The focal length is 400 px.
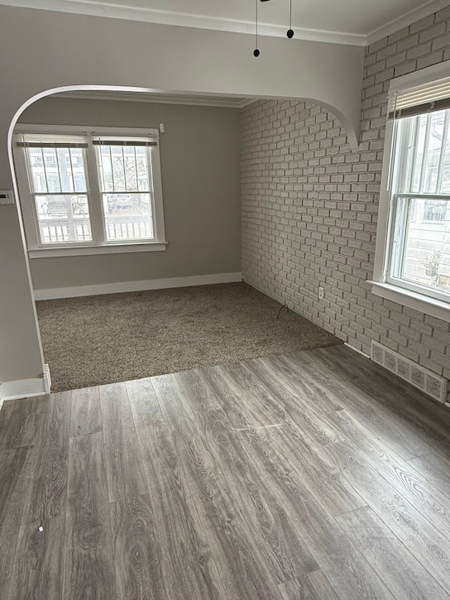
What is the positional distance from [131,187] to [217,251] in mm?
1532

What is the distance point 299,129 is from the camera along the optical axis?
4.28 meters

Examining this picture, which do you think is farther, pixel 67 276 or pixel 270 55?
pixel 67 276

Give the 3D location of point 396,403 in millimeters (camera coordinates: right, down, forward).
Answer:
(1207, 727, 2729)

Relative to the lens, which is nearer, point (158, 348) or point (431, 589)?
point (431, 589)

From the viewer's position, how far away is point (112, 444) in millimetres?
2388

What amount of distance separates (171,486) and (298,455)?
0.73 m

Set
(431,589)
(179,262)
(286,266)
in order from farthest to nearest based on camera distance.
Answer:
1. (179,262)
2. (286,266)
3. (431,589)

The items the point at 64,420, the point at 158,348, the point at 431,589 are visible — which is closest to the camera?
the point at 431,589

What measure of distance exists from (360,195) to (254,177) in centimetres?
243

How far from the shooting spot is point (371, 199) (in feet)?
10.6

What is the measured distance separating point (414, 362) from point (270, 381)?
1091 mm

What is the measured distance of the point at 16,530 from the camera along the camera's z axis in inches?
70.8

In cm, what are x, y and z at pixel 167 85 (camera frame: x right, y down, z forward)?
(-39, -145, 277)

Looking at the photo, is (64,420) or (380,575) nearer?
(380,575)

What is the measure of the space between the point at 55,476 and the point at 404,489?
1826 millimetres

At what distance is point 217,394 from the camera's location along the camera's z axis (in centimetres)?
294

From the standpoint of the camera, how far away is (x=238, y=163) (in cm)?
595

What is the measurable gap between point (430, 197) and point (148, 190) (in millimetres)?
3952

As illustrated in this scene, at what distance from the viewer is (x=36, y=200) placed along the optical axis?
5.26 meters

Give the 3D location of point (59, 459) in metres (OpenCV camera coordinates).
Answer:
(-0.94, 0.91, 2.27)

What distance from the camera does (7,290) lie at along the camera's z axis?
278 centimetres

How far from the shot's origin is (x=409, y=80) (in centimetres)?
276
